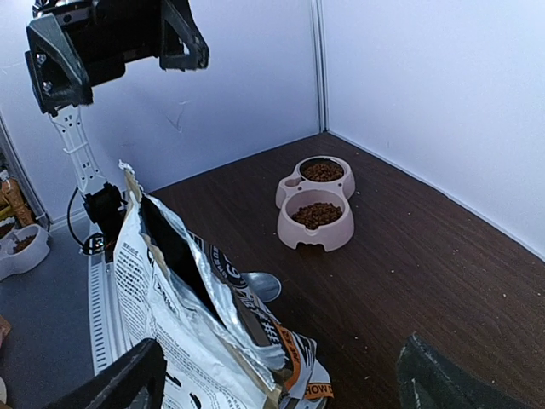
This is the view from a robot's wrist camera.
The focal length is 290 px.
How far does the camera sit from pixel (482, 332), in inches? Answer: Its depth is about 13.6 in.
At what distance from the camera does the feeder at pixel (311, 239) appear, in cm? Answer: About 53.3 cm from the camera.
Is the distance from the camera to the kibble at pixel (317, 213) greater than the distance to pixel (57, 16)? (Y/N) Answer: Y
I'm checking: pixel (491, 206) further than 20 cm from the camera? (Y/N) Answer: Y
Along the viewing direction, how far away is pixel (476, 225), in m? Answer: 0.540 m from the camera.
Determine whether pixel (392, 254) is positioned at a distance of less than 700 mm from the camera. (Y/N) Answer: Y
